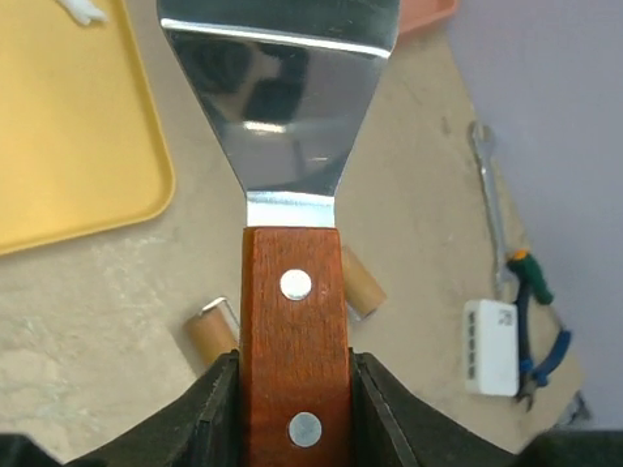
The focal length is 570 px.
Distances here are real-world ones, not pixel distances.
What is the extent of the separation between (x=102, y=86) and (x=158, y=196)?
0.09 meters

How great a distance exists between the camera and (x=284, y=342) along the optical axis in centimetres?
11.9

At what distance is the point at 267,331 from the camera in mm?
120

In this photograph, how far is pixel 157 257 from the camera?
431 mm

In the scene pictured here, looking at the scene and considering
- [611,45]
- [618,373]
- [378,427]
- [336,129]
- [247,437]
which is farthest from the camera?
[618,373]

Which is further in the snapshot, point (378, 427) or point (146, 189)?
point (146, 189)

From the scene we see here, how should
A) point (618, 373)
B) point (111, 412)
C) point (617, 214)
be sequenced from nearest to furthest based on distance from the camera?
point (111, 412) < point (617, 214) < point (618, 373)

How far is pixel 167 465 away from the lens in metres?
0.07

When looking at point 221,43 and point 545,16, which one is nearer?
point 221,43

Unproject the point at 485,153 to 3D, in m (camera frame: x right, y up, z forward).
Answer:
(0.216, 0.100, 0.710)

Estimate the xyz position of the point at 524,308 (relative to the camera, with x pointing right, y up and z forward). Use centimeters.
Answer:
(25.8, -9.1, 68.6)

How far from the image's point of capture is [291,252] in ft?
0.42

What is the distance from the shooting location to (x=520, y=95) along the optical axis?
68.1 cm

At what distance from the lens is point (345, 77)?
6.35 inches

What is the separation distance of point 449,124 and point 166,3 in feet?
1.87

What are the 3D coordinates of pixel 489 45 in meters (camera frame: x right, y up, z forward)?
(0.212, 0.225, 0.681)

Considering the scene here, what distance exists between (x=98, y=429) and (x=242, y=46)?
32.0 cm

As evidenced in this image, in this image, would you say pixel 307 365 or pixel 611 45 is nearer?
pixel 307 365

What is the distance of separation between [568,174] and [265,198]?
626 millimetres

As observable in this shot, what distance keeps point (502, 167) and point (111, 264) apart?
520 millimetres

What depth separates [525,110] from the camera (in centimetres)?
68.2

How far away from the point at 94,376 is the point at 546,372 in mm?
538

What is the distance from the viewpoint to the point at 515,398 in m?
0.66
